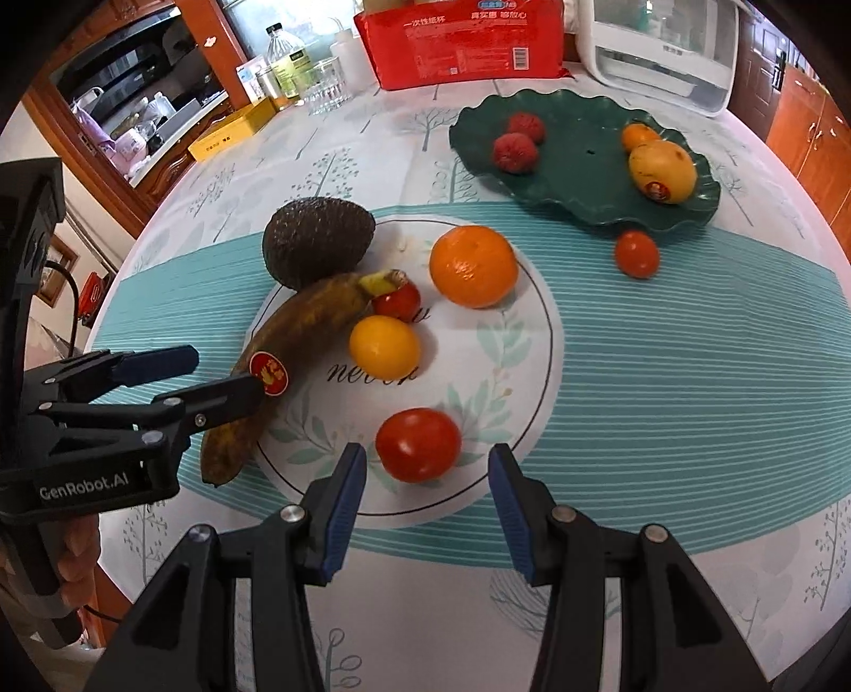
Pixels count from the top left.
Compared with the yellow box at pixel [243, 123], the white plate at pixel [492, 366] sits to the right in the photo.
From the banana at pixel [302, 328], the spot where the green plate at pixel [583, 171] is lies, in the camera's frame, 188mm to the right, 135mm up and 46mm forward.
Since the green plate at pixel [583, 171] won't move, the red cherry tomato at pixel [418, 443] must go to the right in the image to meet it.
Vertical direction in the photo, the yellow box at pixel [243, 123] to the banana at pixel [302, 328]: down.
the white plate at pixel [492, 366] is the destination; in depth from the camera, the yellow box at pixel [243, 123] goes closer
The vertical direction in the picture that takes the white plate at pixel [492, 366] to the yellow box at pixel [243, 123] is up.
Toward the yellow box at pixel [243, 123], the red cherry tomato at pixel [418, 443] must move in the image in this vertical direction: up.
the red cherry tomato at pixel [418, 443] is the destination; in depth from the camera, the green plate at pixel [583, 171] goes closer
